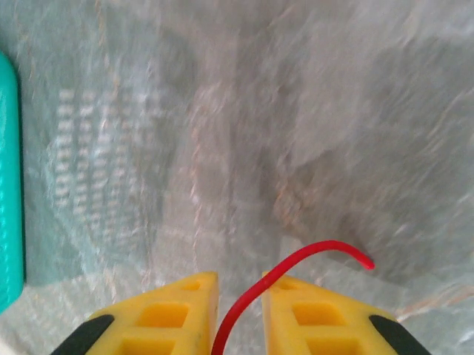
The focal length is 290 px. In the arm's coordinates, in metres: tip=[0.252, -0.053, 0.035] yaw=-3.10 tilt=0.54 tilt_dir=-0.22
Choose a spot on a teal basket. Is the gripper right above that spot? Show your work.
Teal basket: pixel (10, 177)
Where the gripper would land: (271, 249)
Error right in the image: about -0.169 m
Error up in the image: about 0.006 m
Image right, in the arm's axes = (cos(yaw), sin(yaw)) = (cos(-3.10), sin(-3.10)) = (-0.999, -0.042)
Image up, in the arm's axes = (-sin(yaw), cos(yaw)) = (0.042, -0.999)
Move = error right * image right + error up * image up = -0.169 * (-0.999, -0.042) + 0.006 * (0.042, -0.999) = (0.169, 0.001) m
Goal = tip + move = (0.252, -0.053) + (0.169, 0.001) = (0.421, -0.052) m
Distance to move = sqrt(0.169^2 + 0.001^2) = 0.169 m
Lined up (within 0.02 m)? 0.169 >= 0.02, so no
